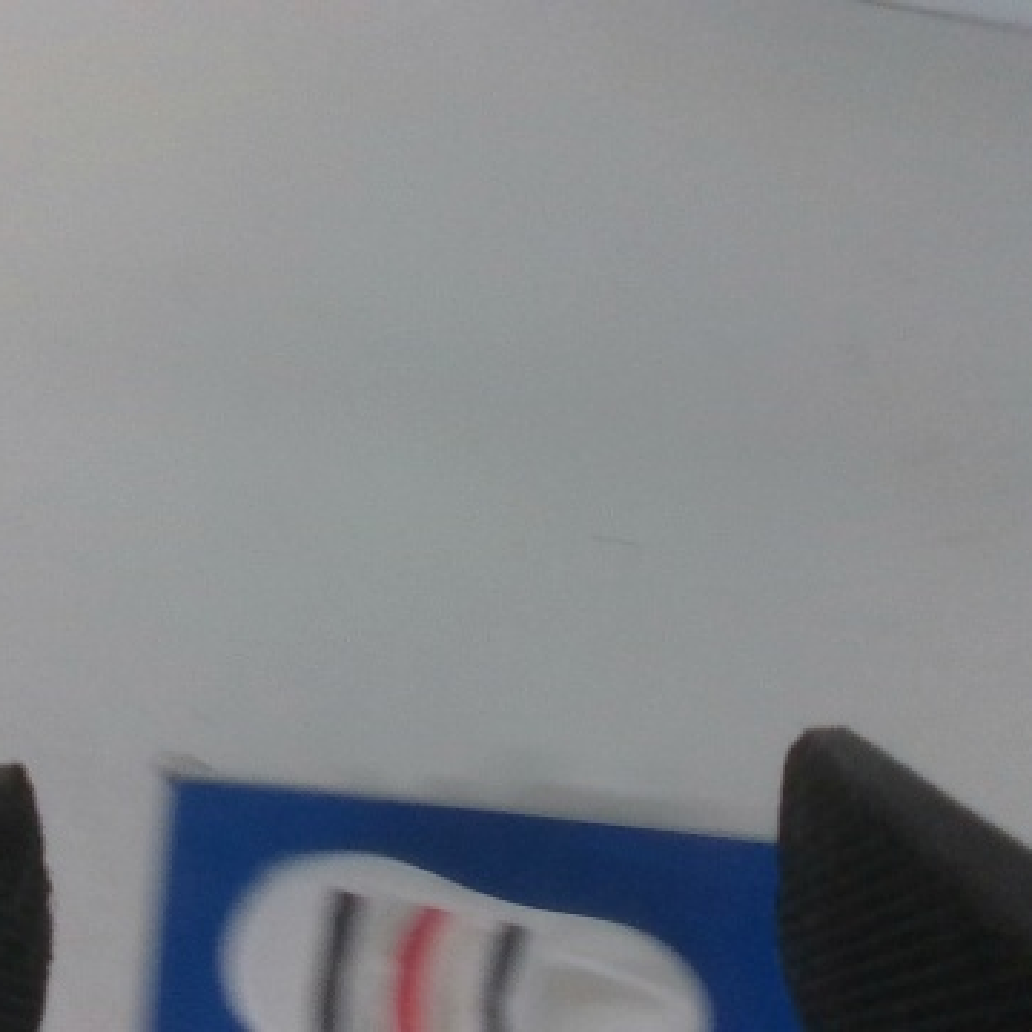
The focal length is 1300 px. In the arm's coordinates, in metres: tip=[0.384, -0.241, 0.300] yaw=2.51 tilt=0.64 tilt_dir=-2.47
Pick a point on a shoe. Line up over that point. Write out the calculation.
Shoe: at (445, 961)
Spot straight below the gripper: (233, 859)
Error right in the image ≈ 0.062 m
Error up in the image ≈ -0.030 m
Image right, in the arm's axes = (cos(yaw), sin(yaw)) = (cos(2.51), sin(2.51)) = (-0.807, 0.590)
Image up, in the arm's axes = (-sin(yaw), cos(yaw)) = (-0.590, -0.807)
Move = error right * image right + error up * image up = 0.062 * (-0.807, 0.590) + (-0.030) * (-0.590, -0.807) = (-0.032, 0.061) m
Target = tip + move = (0.384, -0.241) + (-0.032, 0.061) = (0.352, -0.180) m
Distance to move = sqrt((-0.032)^2 + 0.061^2) = 0.069 m
Lined up before moving (within 0.02 m)? 0.069 >= 0.02, so no
